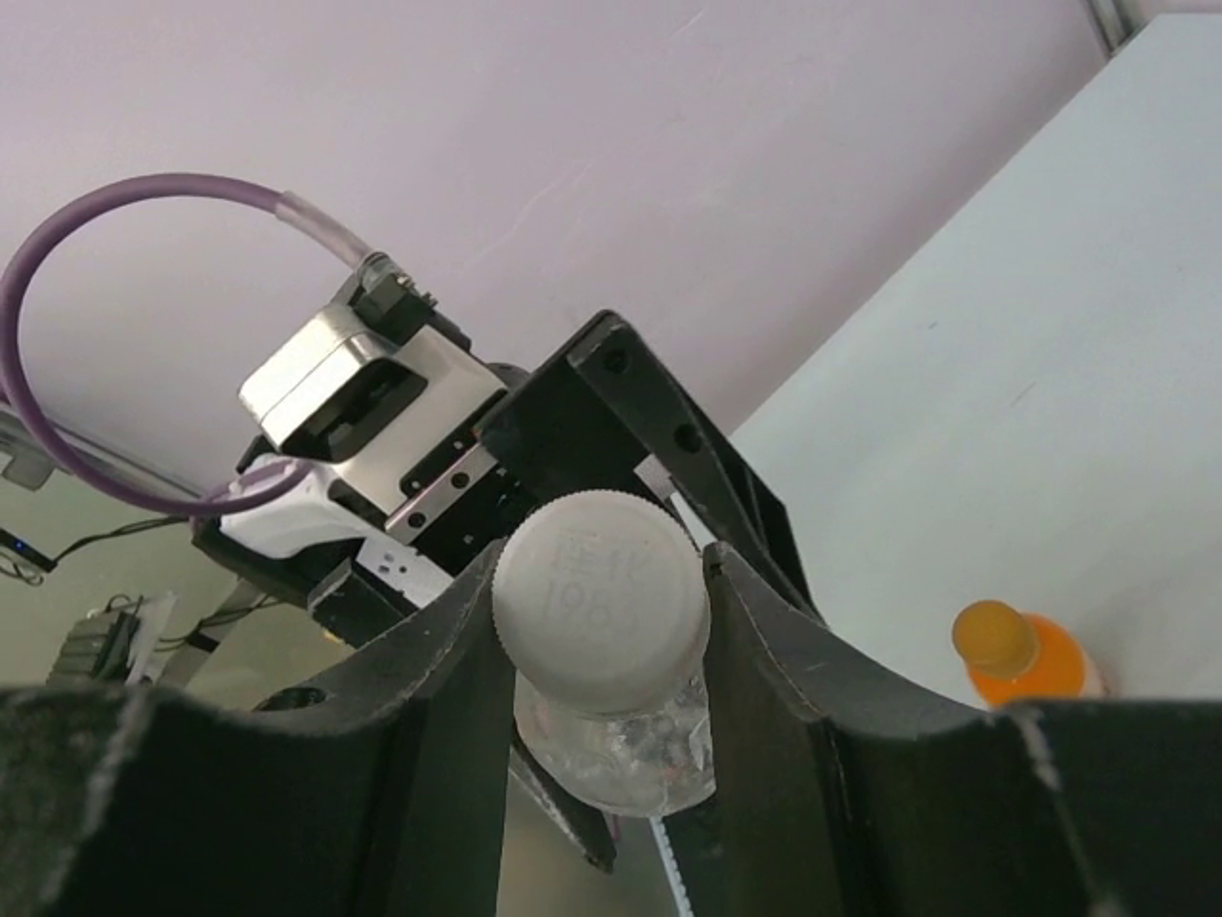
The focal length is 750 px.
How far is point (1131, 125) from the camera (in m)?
0.691
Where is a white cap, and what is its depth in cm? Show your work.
Location: (600, 600)
Opposite edges: (493, 602), (707, 602)
Size in pixels = 707 - 493 = 214 px
Physical size ≈ 3.3 cm
Distance from the camera = focal length * physical size / size in pixels = 750 * 3.3 / 214 = 11.6 cm
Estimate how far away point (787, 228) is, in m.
0.824
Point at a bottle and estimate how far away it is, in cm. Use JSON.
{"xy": [1016, 654], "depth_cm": 40.6}
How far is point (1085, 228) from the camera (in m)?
0.666
